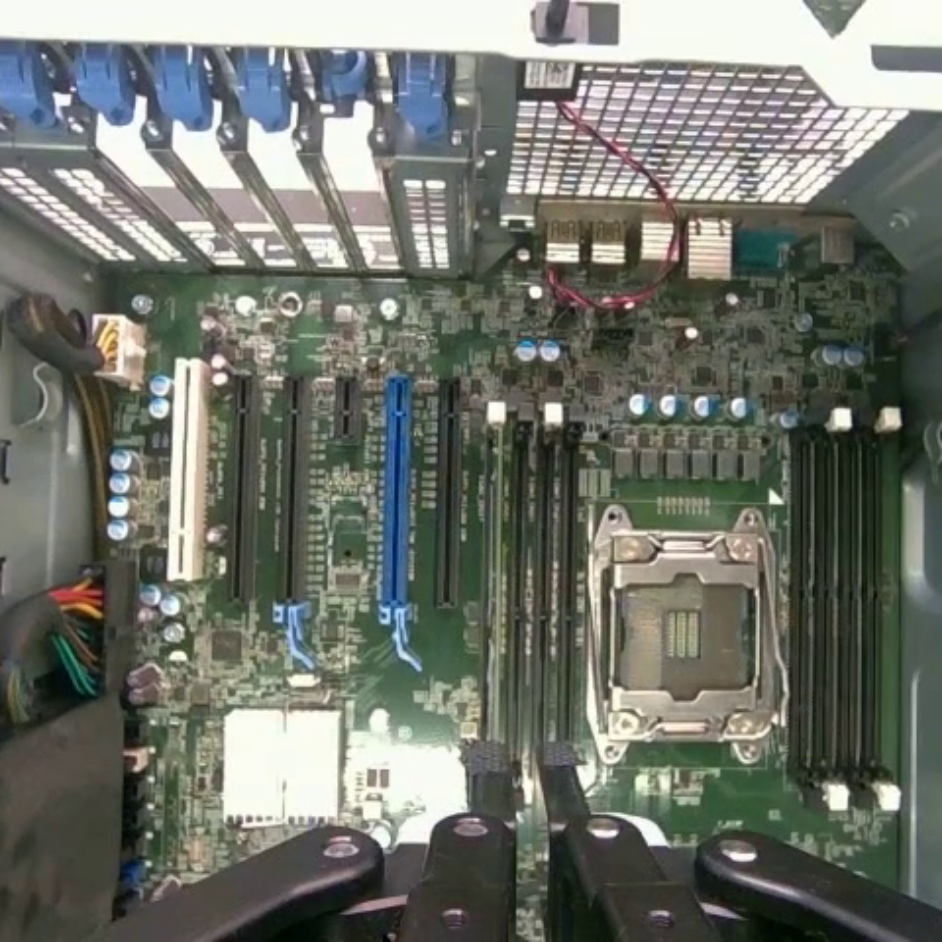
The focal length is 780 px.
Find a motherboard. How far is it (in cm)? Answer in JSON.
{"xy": [434, 515], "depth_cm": 31.4}
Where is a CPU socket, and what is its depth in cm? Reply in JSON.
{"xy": [687, 668], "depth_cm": 31.1}
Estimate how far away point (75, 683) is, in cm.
27.9
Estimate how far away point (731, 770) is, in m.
0.313
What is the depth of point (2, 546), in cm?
25.3
